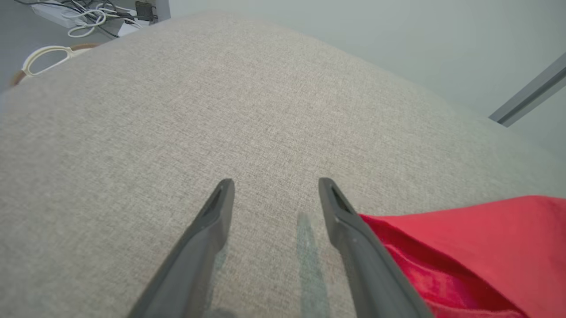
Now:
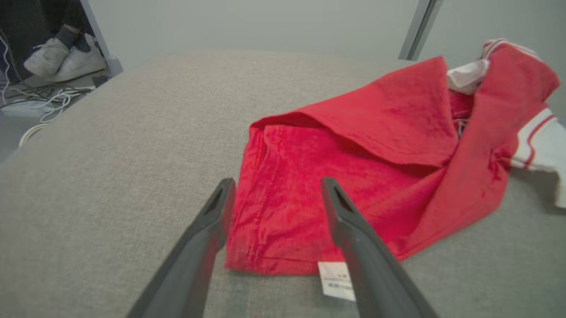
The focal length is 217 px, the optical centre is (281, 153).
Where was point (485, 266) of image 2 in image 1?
out of view
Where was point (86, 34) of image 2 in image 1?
out of view
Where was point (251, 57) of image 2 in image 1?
[335, 69]
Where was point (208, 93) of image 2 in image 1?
[258, 130]
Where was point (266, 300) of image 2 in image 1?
out of view
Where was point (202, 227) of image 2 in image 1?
on the gripper
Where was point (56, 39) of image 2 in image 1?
out of view
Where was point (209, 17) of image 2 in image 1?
out of view
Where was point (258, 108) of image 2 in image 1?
hidden
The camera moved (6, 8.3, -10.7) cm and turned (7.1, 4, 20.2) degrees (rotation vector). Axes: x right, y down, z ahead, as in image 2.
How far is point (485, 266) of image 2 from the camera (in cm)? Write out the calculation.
Match in image 1: out of view, so can't triangulate
Depth: about 14.0 cm
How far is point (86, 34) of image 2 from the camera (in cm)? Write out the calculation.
Match in image 1: out of view, so can't triangulate
Depth: about 90.0 cm
